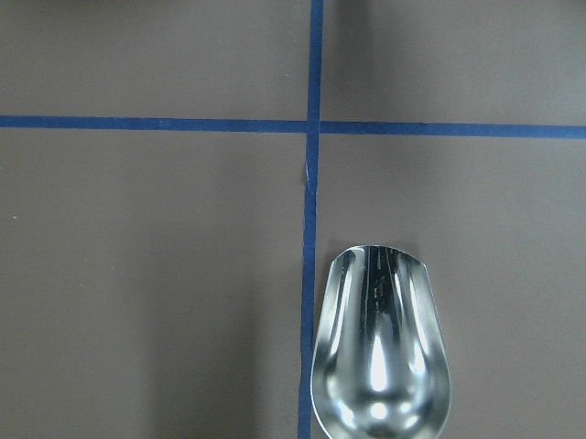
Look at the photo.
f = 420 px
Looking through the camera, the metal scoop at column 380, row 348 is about 31 centimeters away.
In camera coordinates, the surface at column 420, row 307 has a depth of 32 centimeters.
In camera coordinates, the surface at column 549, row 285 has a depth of 33 centimeters.
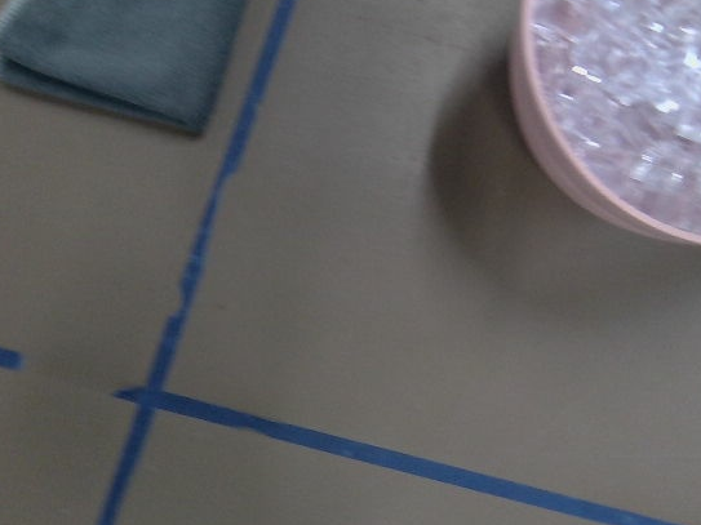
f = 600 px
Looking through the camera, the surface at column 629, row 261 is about 35 centimeters away.
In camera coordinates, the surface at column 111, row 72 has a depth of 33 centimeters.
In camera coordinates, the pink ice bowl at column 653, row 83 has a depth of 33 centimeters.
